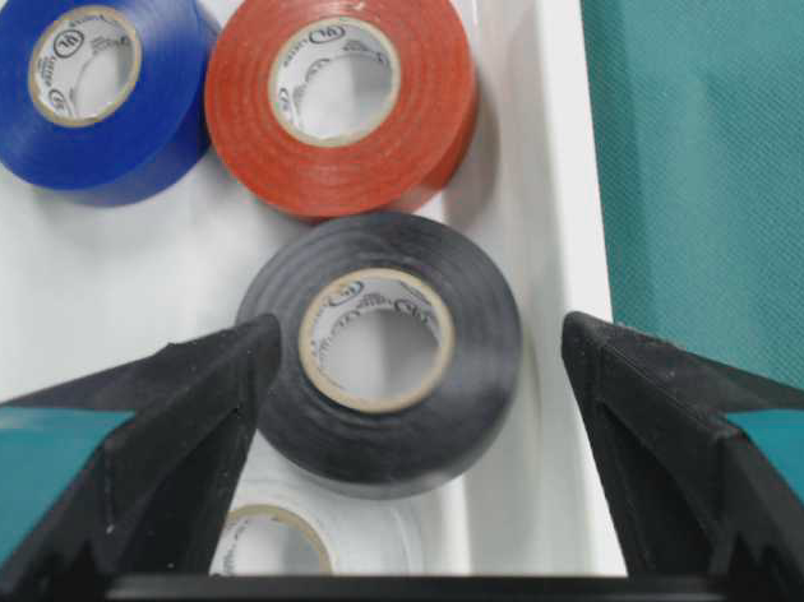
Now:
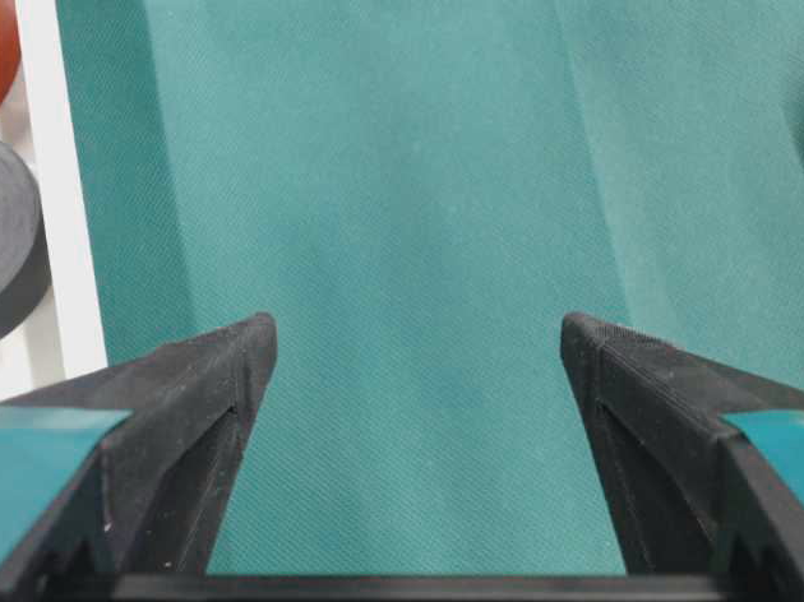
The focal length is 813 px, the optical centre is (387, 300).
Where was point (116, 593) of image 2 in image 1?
on the gripper
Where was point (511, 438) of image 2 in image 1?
out of view
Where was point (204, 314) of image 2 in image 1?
hidden
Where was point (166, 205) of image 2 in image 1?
[642, 321]
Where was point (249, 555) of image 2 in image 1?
out of view
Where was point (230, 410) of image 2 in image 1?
on the gripper
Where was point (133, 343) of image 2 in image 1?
hidden
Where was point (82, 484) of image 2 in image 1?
on the gripper
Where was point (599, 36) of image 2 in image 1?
out of view
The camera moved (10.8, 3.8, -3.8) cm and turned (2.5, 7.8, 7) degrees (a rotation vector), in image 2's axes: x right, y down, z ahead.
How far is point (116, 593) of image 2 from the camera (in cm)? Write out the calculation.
In image 1: it moves with the camera, so can't triangulate
Depth ≈ 8.8 cm
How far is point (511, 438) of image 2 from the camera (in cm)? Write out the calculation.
In image 1: out of view, so can't triangulate
Depth ≈ 23.5 cm
